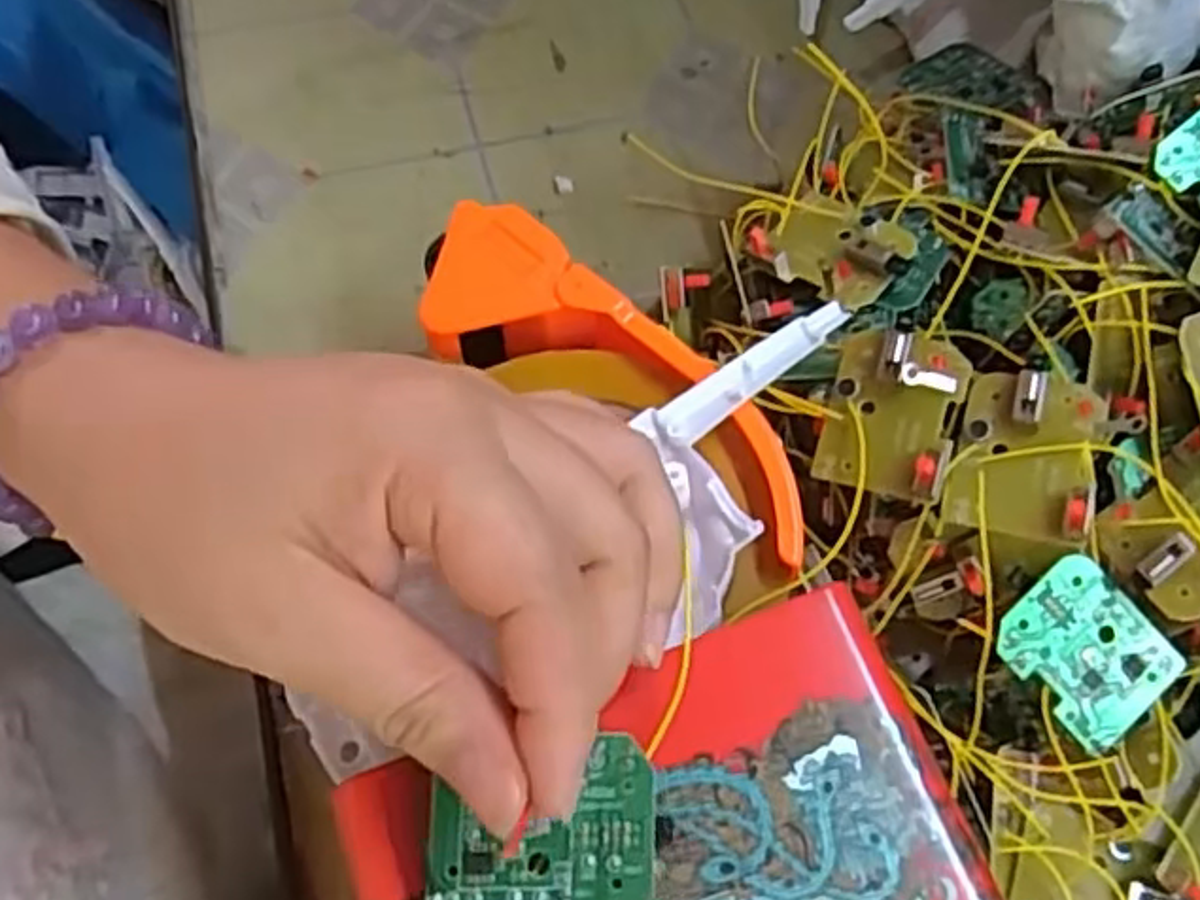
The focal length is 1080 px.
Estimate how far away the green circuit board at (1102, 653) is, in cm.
27.3
